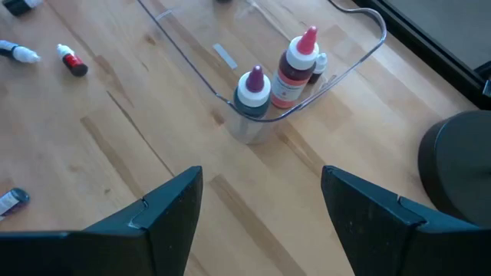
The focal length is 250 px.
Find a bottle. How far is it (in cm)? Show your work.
Pixel: (297, 60)
Edge pixels: (281, 59), (311, 74)
Size in pixels = √((311 − 281)² + (74 − 59)²) = 34 px
Actual size ≈ 2.6 cm
Depth = focal length × actual size / size in pixels = 250 × 2.6 / 34 = 19.1 cm
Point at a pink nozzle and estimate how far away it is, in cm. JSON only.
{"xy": [305, 44], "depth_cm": 17.6}
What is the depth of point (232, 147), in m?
0.294
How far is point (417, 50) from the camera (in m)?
0.350
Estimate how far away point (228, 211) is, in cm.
27.1
